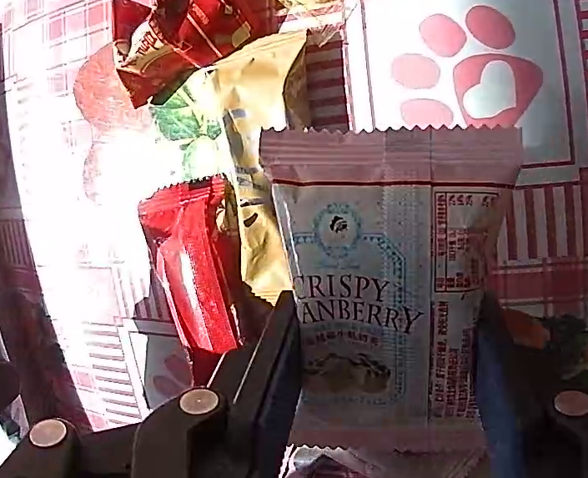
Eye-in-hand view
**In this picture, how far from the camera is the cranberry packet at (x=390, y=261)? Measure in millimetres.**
roughly 97 millimeters

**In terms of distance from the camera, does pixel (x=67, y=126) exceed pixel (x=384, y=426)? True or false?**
true

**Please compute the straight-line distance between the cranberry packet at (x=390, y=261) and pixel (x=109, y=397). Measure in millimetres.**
roughly 239 millimeters

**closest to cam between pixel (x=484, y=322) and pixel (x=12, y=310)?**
pixel (x=484, y=322)

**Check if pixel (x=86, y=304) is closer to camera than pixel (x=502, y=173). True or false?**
false

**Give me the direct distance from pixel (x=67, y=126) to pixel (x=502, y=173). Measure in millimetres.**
roughly 228 millimeters

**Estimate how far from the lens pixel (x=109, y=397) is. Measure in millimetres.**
roughly 278 millimeters

